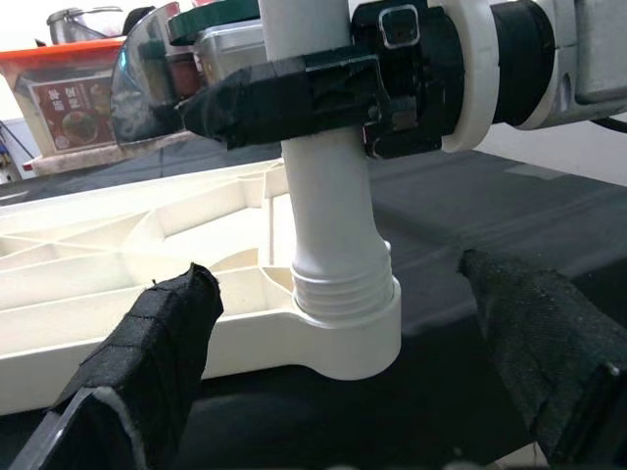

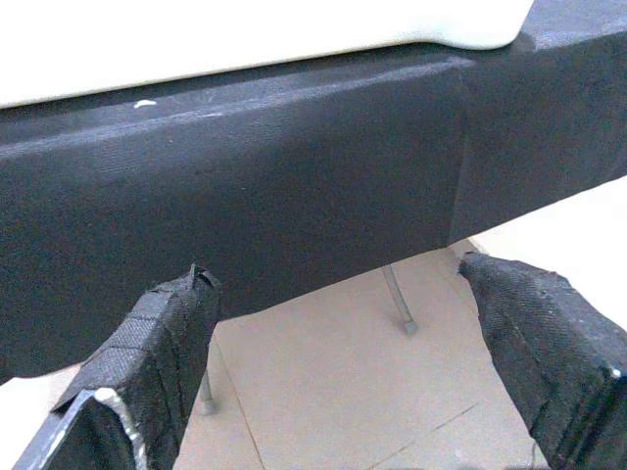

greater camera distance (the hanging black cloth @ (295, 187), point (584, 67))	point (584, 67)
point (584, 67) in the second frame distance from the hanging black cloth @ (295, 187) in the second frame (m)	0.188
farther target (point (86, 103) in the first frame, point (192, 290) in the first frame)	point (86, 103) in the first frame
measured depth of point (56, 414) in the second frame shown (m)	0.057
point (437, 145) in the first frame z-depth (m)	0.161
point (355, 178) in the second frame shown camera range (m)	0.210
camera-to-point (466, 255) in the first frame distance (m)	0.104
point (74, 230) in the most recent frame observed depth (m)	0.167
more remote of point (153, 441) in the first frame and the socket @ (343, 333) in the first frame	socket @ (343, 333) in the first frame
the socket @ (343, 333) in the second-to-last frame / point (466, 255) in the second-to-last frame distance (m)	0.103
